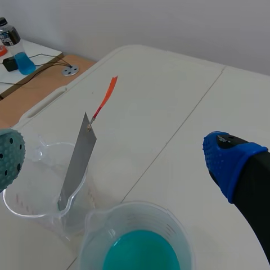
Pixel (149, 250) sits 23.8 cm from the camera.
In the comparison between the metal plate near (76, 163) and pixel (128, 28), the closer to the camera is the metal plate near (76, 163).
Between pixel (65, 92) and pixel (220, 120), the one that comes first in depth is pixel (220, 120).
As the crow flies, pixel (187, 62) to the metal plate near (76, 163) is 36.1 cm.
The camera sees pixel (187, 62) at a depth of 48.3 cm.
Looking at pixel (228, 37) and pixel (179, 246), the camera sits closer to pixel (179, 246).
